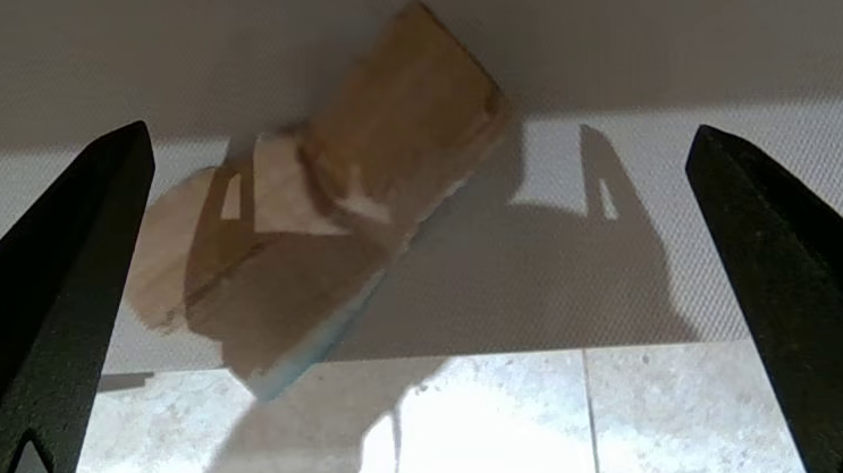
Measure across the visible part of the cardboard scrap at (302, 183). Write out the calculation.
Physical span ≈ 5.2 cm
Edges: (258, 136), (384, 271)
Span in the image = √((384 - 258)² + (271 - 136)²) = 185 px
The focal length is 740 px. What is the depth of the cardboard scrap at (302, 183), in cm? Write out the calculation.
Depth = focal length × physical span / span in the image = 740 × 5.2 / 185 = 20.8 cm
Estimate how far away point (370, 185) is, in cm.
19.6
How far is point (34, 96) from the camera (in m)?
0.213
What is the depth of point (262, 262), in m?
0.198
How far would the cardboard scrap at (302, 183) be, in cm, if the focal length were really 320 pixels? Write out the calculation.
Depth = focal length × physical span / span in the image = 320 × 5.2 / 185 = 9.0 cm
